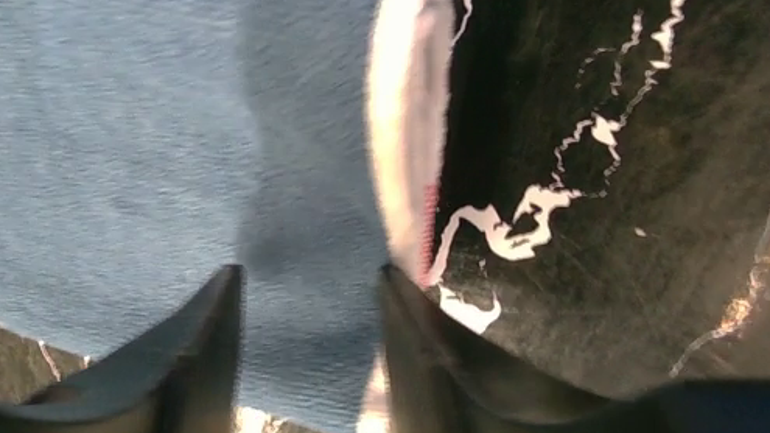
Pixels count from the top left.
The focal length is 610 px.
What lateral offset do the fingertips have to make up to be aligned with the towel located at (81, 109), in millimetres? Tell me briefly.
Answer: From here, 55 mm to the left.
How far does the hand need to go straight ahead to be even with the towel located at (81, 109), in millimetres? Tell me briefly.
Answer: It's 30 mm.
